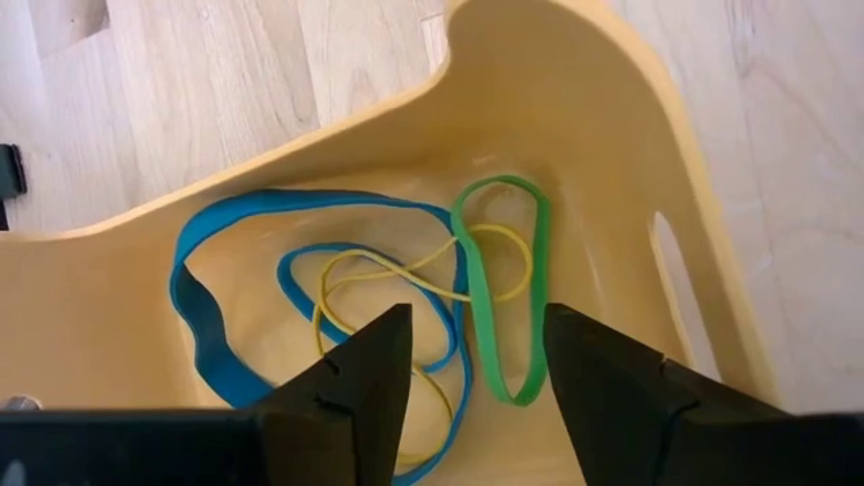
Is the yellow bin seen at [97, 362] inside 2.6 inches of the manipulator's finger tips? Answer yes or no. No.
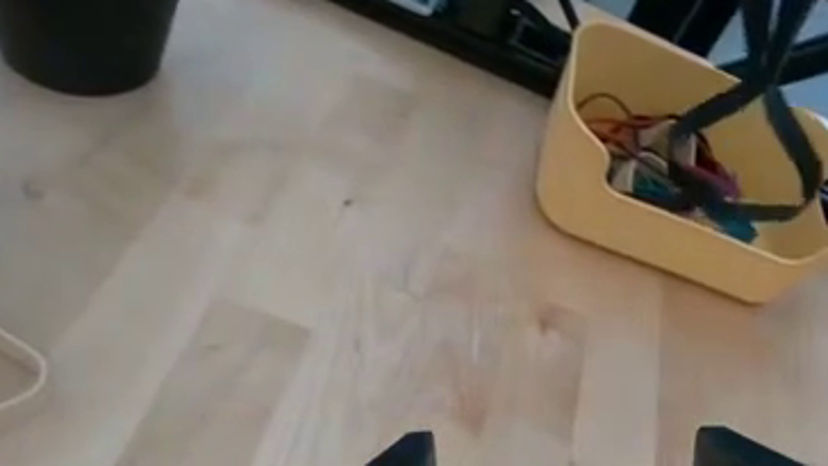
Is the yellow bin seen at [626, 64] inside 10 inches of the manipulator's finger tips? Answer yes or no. No.
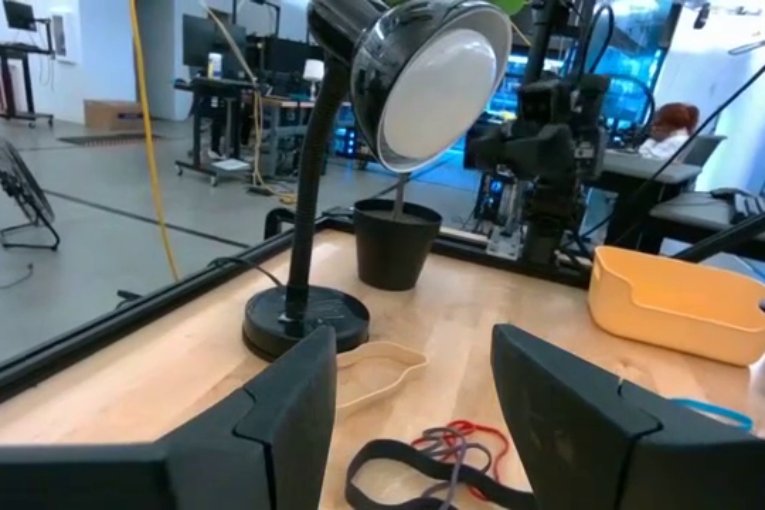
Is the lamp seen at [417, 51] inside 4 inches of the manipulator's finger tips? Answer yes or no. No.
